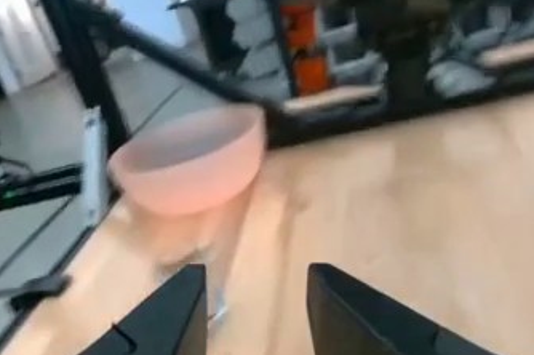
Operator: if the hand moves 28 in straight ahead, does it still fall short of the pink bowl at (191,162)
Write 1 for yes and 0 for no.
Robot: 0
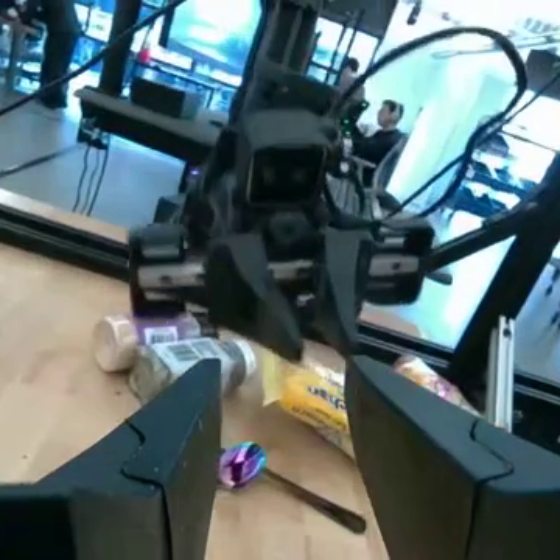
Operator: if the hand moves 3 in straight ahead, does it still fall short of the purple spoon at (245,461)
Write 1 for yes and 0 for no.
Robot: 1
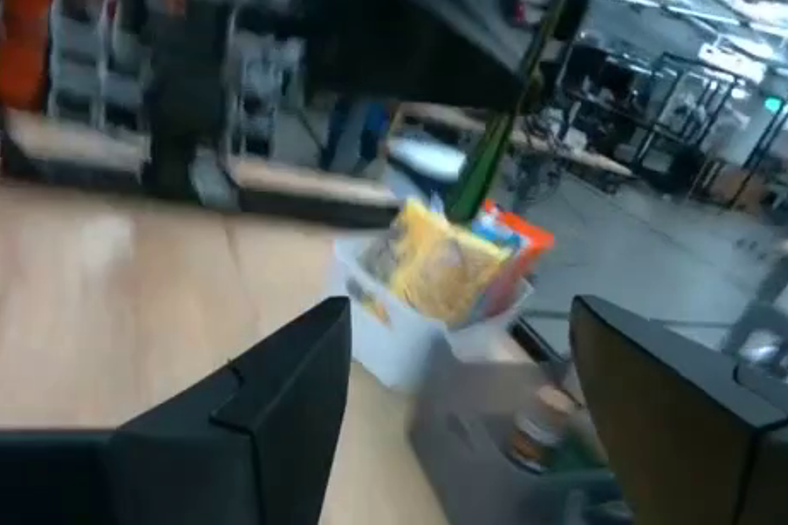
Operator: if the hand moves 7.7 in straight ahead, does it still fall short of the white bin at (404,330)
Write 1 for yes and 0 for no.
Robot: 1
